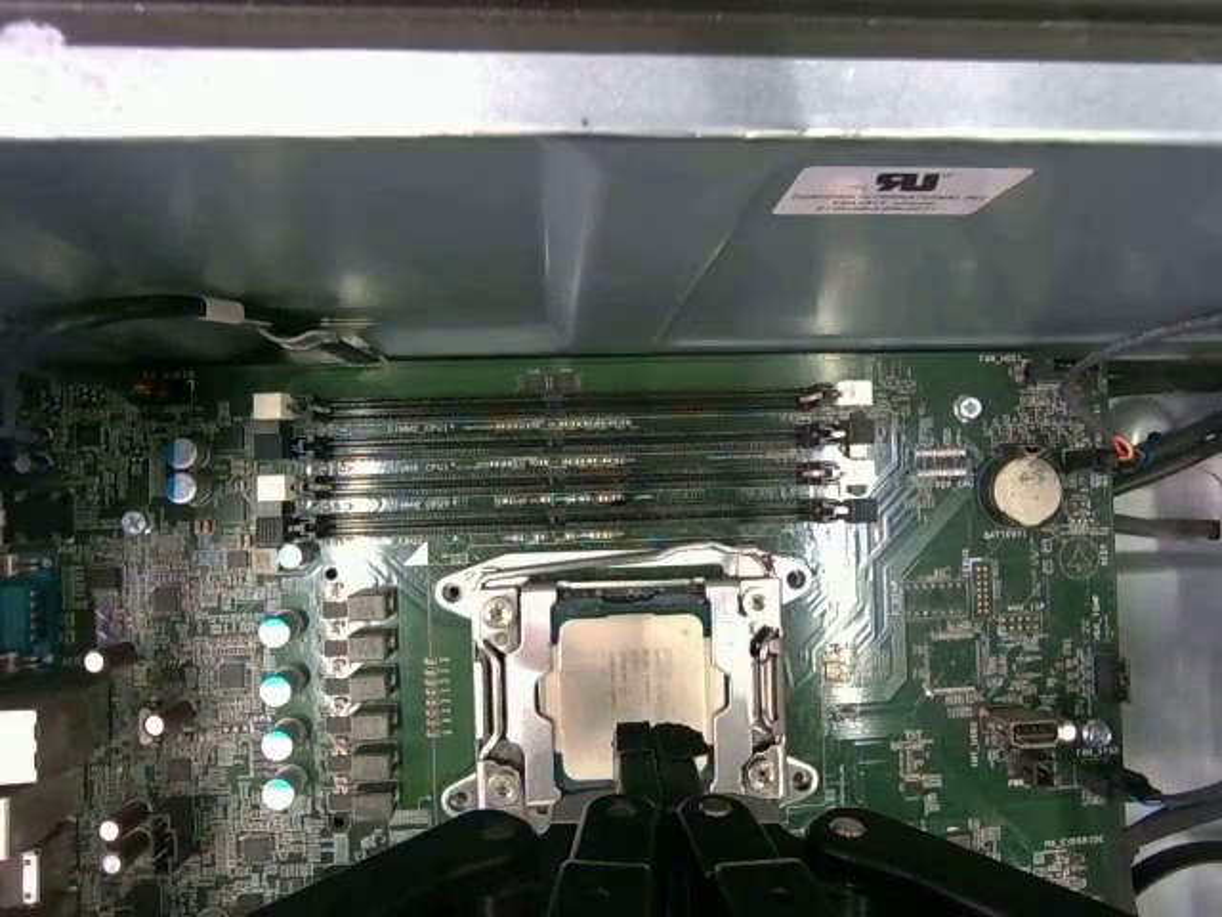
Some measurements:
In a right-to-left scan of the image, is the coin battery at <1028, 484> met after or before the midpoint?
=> before
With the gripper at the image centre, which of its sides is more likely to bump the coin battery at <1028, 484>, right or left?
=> right
